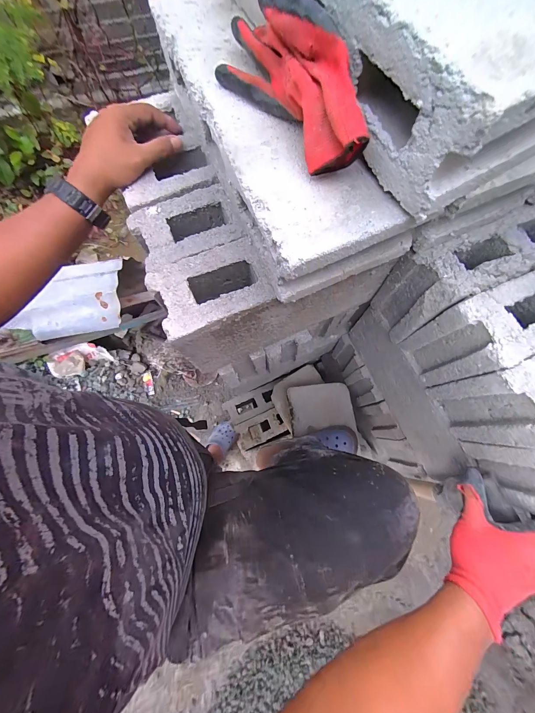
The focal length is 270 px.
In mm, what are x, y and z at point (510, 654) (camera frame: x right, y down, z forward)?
(925, 1120, 1030)

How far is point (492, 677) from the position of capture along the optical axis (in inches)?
42.65

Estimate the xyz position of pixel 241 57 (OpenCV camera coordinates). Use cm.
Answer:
(-2.6, -32.5, 27.3)

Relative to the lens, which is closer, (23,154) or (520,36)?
(520,36)

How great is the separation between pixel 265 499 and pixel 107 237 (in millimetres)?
1431

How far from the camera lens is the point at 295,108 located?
238 millimetres

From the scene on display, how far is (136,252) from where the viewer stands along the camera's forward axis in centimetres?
128.8

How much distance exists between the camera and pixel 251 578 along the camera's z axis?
36.6 cm

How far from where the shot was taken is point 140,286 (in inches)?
43.32

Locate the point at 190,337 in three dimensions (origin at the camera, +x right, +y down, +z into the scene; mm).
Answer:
(-90, -25, 326)

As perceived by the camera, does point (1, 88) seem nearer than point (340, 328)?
No

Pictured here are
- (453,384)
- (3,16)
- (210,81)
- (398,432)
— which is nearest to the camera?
(210,81)

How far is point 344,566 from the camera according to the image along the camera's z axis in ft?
1.121

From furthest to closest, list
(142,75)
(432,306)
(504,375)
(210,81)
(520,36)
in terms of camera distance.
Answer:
1. (142,75)
2. (432,306)
3. (504,375)
4. (210,81)
5. (520,36)

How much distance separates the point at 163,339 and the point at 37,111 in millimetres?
938

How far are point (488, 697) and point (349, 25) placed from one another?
2.004 m

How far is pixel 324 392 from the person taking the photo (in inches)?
32.91

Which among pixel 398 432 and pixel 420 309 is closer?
pixel 420 309

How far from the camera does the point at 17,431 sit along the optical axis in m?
0.202

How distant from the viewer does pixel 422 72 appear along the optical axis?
16.3 cm

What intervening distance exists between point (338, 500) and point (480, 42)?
0.449 metres

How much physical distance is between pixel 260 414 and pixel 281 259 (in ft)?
2.838

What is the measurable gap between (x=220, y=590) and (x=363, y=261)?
0.458m
